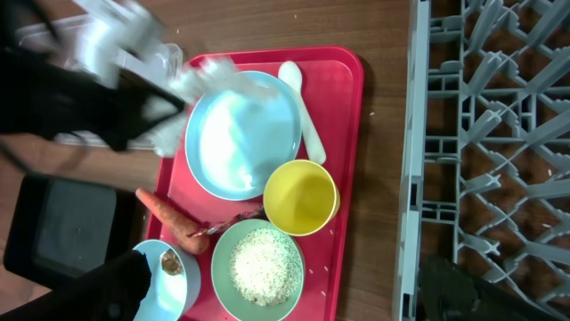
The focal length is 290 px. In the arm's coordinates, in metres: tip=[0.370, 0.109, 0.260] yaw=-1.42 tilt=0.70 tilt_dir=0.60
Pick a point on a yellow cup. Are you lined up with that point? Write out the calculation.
Yellow cup: pixel (301, 197)
Spot straight below the gripper: (360, 230)
Gap right in the image: about -0.069 m
Gap up in the image: about 0.039 m
Image right, in the arm's axes = (cos(yaw), sin(yaw)) = (cos(-1.42), sin(-1.42)) = (0.150, -0.989)
Image up, in the arm's axes = (-sin(yaw), cos(yaw)) = (0.989, 0.150)
Move = gap right * image right + gap up * image up = -0.069 * (0.150, -0.989) + 0.039 * (0.989, 0.150) = (0.028, 0.074) m
Target = tip + move = (0.370, 0.109) + (0.028, 0.074) = (0.398, 0.183) m
Distance to move = sqrt(0.028^2 + 0.074^2) = 0.079 m
Lined up (within 0.02 m)? 0.079 >= 0.02, so no
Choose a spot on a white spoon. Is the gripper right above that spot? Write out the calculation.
White spoon: pixel (289, 71)
Spot straight below the gripper: (360, 230)
Gap right in the image: about -0.085 m
Gap up in the image: about 0.212 m
Image right, in the arm's axes = (cos(yaw), sin(yaw)) = (cos(-1.42), sin(-1.42)) = (0.150, -0.989)
Image up, in the arm's axes = (-sin(yaw), cos(yaw)) = (0.989, 0.150)
Move = gap right * image right + gap up * image up = -0.085 * (0.150, -0.989) + 0.212 * (0.989, 0.150) = (0.197, 0.116) m
Target = tip + move = (0.370, 0.109) + (0.197, 0.116) = (0.567, 0.225) m
Distance to move = sqrt(0.197^2 + 0.116^2) = 0.229 m
Lined up (within 0.02 m)? 0.229 >= 0.02, so no
